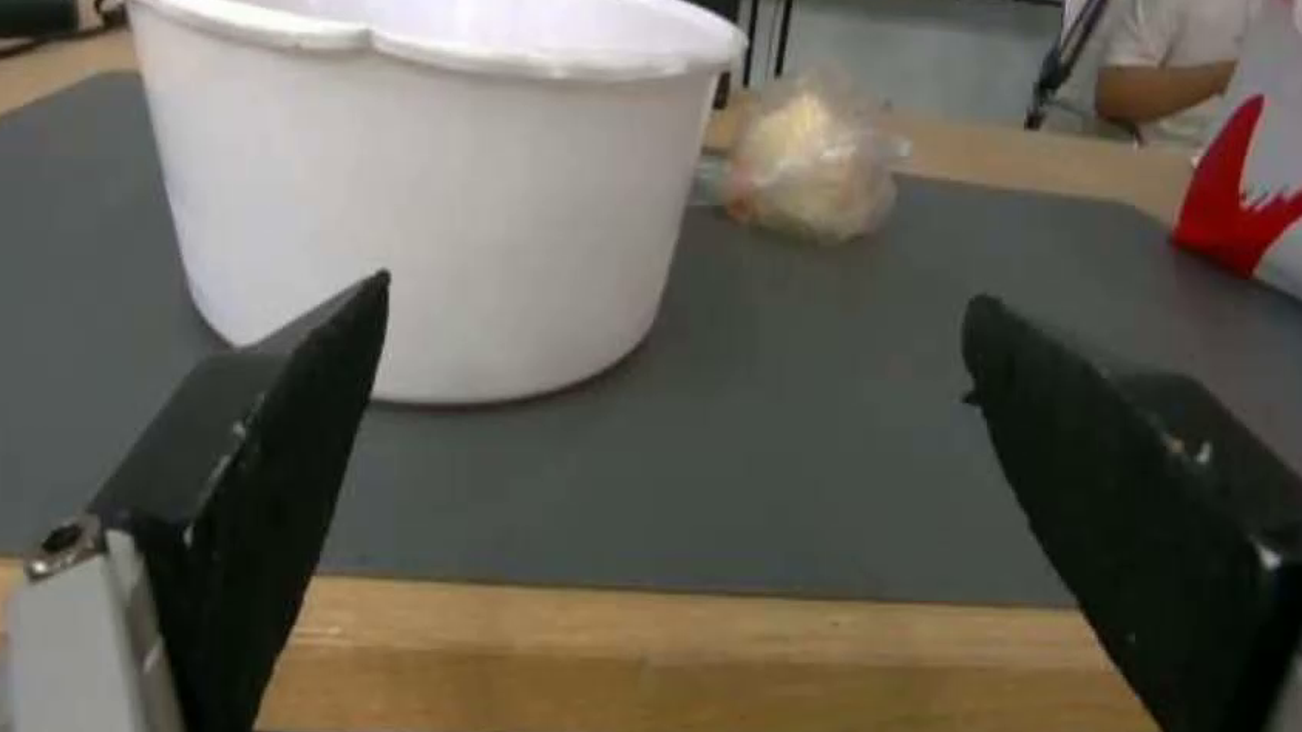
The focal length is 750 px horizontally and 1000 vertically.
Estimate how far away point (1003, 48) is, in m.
3.02
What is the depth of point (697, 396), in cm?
27.8
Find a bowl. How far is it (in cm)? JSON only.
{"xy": [417, 149], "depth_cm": 19.9}
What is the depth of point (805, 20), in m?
2.92
